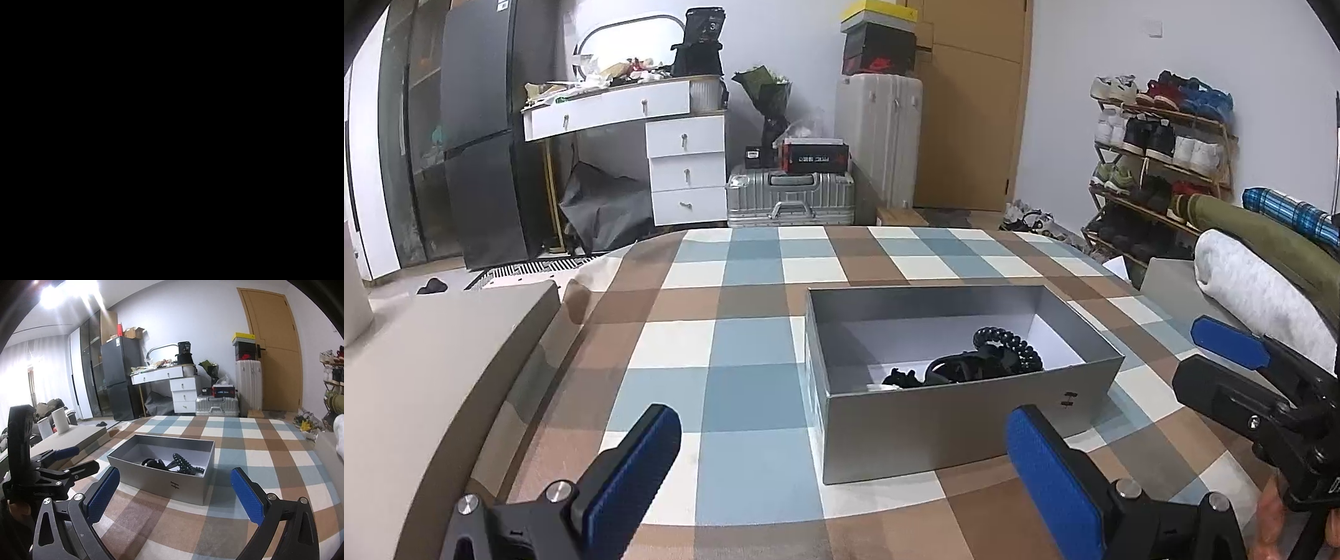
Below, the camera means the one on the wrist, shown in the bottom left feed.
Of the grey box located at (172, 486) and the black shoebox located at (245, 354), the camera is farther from the black shoebox.
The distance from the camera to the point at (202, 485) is 0.5 ft.
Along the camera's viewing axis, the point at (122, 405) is 6.8 ft out.
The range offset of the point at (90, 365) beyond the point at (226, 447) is 5.6 ft.
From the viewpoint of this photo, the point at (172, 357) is 6.1 ft away.
